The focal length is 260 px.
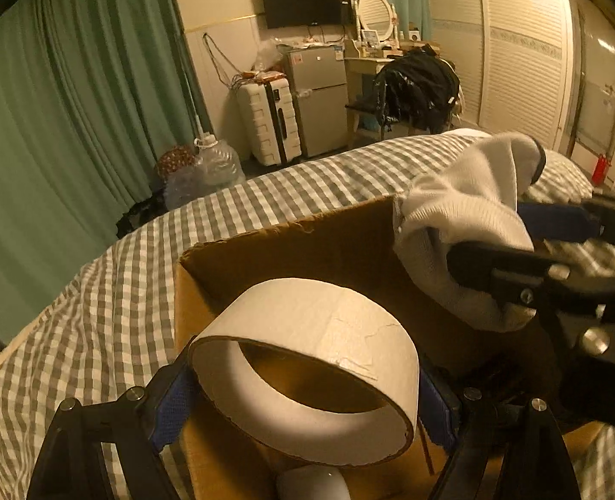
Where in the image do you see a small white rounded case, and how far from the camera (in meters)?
(313, 495), 0.116 meters

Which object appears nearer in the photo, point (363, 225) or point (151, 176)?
point (363, 225)

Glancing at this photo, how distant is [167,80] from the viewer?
1.407m

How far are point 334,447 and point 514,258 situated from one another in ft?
0.344

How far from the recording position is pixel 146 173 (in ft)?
5.695

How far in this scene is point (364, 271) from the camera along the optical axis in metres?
0.183

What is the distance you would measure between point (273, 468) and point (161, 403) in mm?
138

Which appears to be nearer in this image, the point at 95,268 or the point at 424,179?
the point at 424,179

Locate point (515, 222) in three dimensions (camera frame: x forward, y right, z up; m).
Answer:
(0.089, 0.091, 0.014)

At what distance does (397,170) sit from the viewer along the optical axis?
307 mm

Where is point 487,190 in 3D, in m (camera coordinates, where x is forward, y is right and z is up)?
(0.099, 0.083, 0.029)

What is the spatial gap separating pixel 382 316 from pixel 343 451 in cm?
6.8

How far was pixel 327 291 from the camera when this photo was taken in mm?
77

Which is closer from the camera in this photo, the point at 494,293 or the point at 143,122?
the point at 494,293

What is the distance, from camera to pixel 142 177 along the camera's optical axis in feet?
5.615

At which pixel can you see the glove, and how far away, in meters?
[463, 216], 0.086 meters

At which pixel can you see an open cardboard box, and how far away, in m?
(271, 250), 0.143 m

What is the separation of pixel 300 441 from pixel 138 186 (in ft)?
7.121

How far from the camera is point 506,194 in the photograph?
100mm

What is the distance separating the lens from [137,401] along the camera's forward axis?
59 mm
